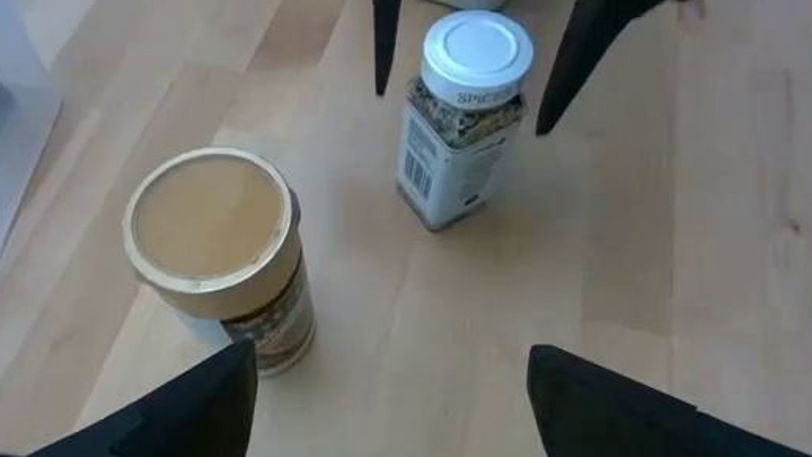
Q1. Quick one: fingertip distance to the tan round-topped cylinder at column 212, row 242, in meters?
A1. About 0.086 meters

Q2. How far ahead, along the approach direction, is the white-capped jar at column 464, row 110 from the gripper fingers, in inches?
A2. About 5.0 inches

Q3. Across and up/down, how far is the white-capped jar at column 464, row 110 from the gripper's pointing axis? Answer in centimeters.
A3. Right: 4.3 centimeters; up: 5.0 centimeters

